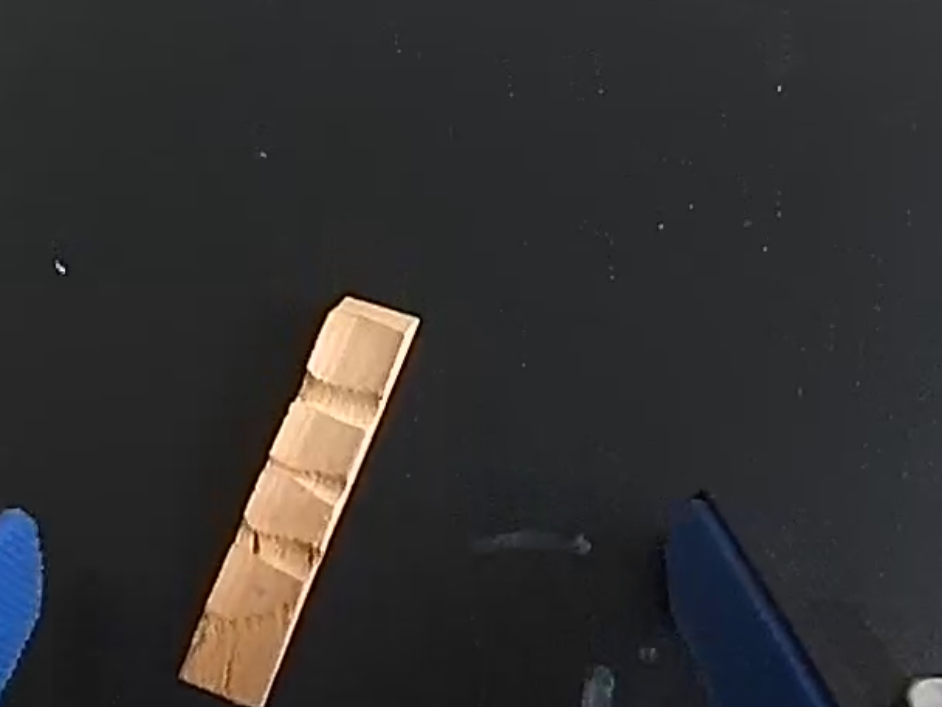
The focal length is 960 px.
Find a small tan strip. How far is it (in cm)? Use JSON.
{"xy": [290, 515], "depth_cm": 12.2}
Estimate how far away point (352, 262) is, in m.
0.144
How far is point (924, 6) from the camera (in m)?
0.157
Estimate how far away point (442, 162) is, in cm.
15.1
